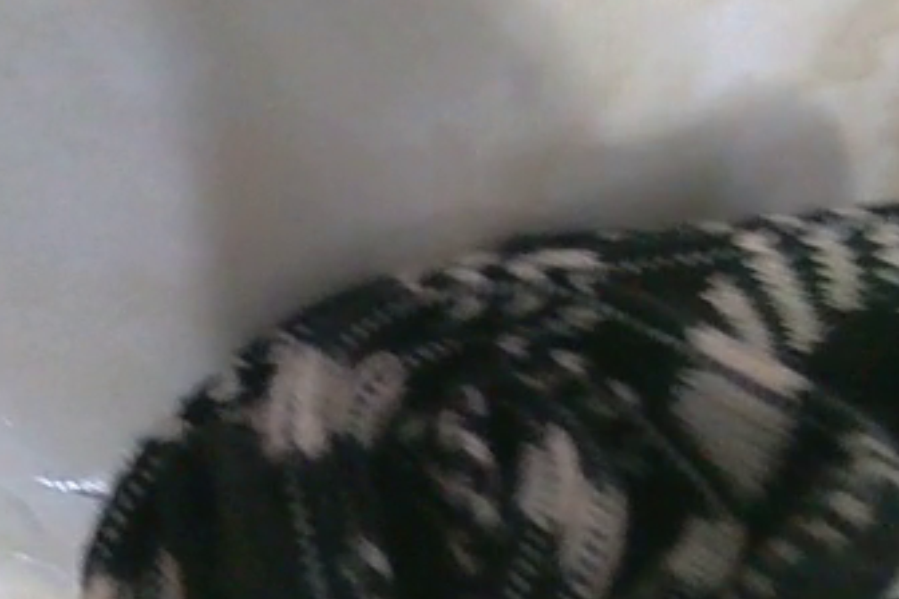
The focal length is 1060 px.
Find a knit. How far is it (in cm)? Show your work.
Pixel: (477, 592)
Opposite edges: (88, 556), (898, 574)
Size in the image = sqrt((898 - 88)**2 + (574 - 556)**2) = 810 px
True size ~ 6.0 cm
Depth = focal length * true size / size in the image = 1060 * 6.0 / 810 = 7.9 cm
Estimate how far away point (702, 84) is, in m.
0.108
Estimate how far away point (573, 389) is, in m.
0.086
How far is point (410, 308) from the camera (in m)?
0.094
